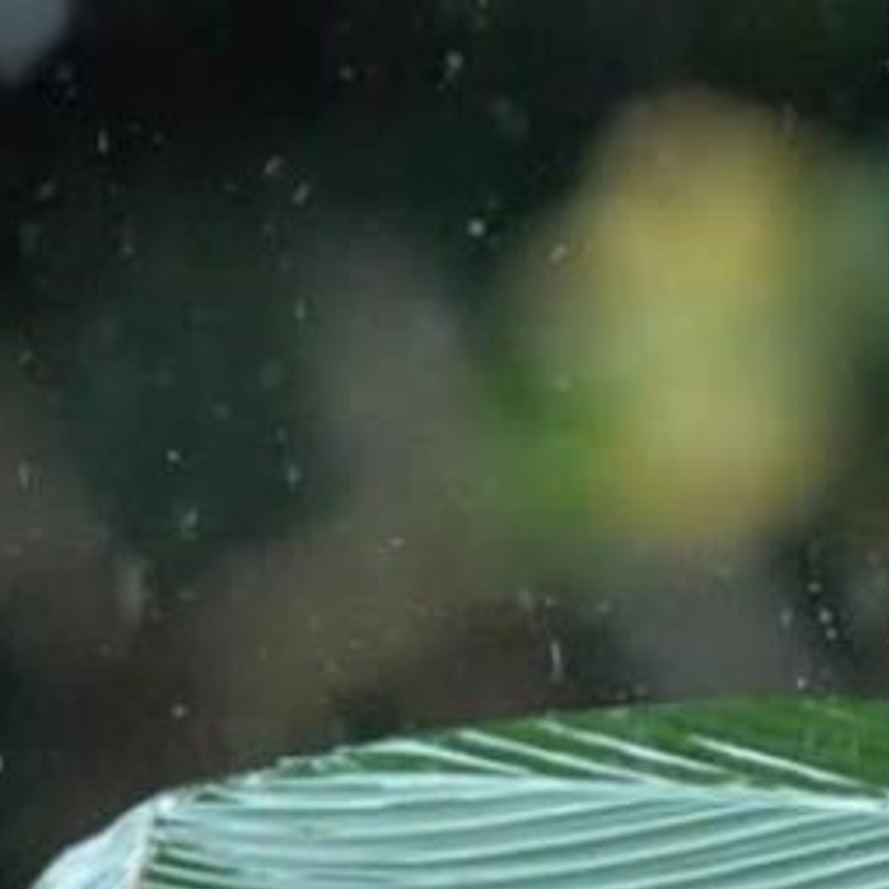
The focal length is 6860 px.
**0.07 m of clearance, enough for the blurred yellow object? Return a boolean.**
False

